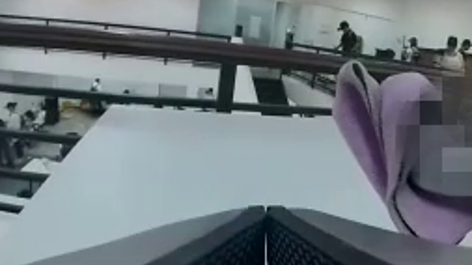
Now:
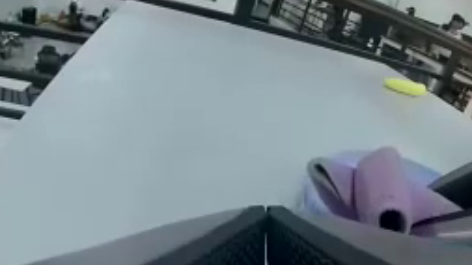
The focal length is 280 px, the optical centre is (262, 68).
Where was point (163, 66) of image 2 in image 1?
[126, 179]
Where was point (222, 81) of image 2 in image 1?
[179, 186]
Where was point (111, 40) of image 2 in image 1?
[86, 157]
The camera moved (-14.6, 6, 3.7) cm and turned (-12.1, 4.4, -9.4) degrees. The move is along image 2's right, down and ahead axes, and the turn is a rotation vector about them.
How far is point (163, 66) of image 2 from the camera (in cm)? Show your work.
Same point in image 1: (126, 179)
Lens distortion: too large to triangulate
Depth: about 42.8 cm
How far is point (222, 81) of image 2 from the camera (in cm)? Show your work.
Same point in image 1: (179, 186)
Lens distortion: too large to triangulate
Depth: about 45.1 cm
